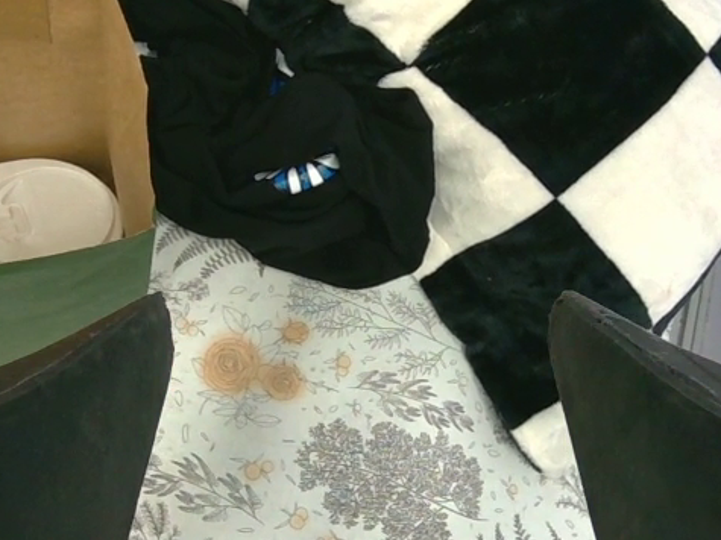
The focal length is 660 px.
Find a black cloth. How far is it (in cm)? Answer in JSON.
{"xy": [340, 232], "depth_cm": 48.6}
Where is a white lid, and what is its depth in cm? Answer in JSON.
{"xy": [32, 210], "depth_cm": 35.4}
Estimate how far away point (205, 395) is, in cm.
47.5
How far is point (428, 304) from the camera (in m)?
0.562
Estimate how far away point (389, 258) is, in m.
0.509
